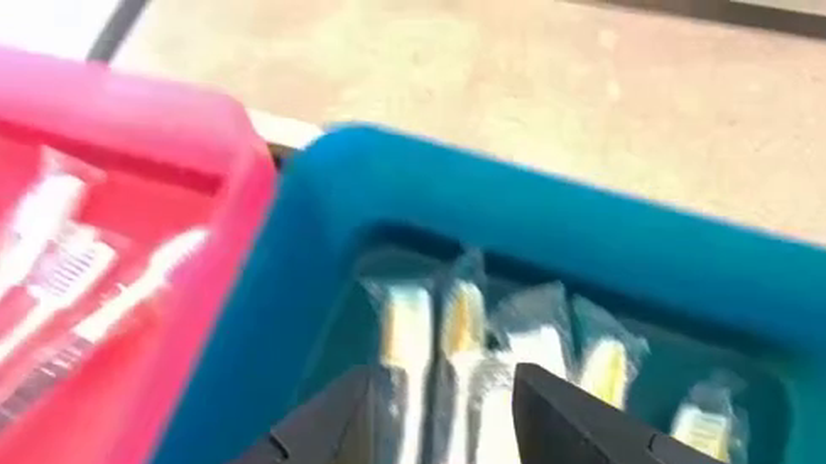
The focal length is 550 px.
The side offset from the fingertips to the blue tray at (820, 321) works out to 10.9 cm to the right.
Along where the gripper points, the separation between its tips and the toothbrush at (407, 309) is 8.4 cm.
The off-center distance of the toothbrush at (407, 309) from the gripper centerline is 0.9 cm to the left.
